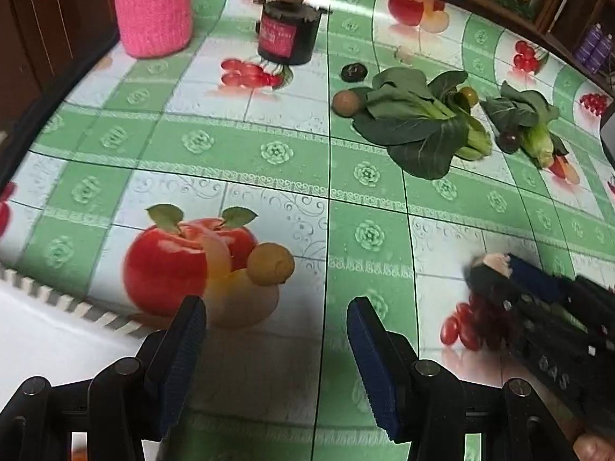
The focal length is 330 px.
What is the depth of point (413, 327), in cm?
17.7
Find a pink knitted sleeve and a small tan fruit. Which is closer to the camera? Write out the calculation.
Pink knitted sleeve: pixel (153, 2), depth ≈ 23.3 cm
Small tan fruit: pixel (271, 265), depth ≈ 18.7 cm
Comparison: 18.7 < 23.3
Closer to the camera: small tan fruit
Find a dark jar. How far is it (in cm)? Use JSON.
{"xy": [287, 29], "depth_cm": 26.5}
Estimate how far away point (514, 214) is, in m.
0.236
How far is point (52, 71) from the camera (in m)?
1.004
